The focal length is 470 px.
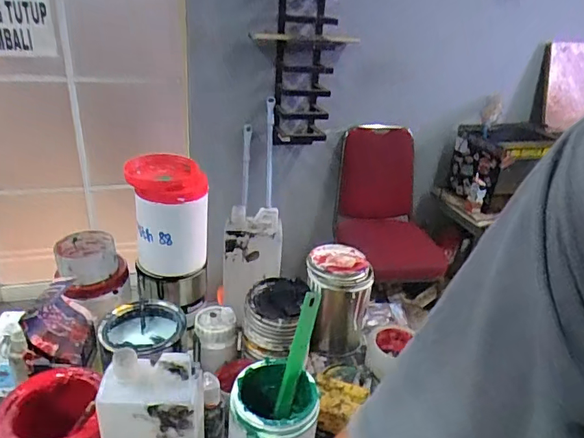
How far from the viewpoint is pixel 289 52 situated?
1917 millimetres

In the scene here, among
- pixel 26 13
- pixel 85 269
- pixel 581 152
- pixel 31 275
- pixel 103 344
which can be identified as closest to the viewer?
pixel 581 152

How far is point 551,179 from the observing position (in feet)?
0.762

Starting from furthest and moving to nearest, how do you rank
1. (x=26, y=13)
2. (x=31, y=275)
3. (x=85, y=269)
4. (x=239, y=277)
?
(x=31, y=275), (x=26, y=13), (x=239, y=277), (x=85, y=269)

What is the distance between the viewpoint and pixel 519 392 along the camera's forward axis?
0.253 meters

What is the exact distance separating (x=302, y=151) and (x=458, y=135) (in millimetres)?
761

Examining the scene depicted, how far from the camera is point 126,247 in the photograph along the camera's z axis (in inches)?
89.10

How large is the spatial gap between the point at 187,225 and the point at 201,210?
29 mm

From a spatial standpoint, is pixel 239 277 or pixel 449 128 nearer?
pixel 239 277

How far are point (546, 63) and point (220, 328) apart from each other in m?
2.282

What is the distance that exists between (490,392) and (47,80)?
1849 mm

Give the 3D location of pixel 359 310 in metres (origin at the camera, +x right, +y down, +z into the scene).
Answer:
(0.113, 0.153, 0.794)

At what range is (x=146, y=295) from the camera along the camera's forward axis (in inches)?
27.52

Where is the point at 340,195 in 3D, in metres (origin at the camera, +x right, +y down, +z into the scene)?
(0.240, -0.115, 2.348)

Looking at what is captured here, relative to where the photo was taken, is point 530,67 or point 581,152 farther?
point 530,67

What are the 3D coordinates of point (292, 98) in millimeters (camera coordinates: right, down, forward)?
(4, -478, 1874)

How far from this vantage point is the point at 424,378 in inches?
11.33

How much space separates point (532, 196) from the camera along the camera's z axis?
0.240m

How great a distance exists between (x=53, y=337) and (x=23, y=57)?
1.456 metres

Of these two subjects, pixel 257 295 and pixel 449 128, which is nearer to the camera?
pixel 257 295

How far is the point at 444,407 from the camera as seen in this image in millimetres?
276

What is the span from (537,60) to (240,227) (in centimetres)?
216.0

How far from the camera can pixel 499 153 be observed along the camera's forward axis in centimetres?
206.2
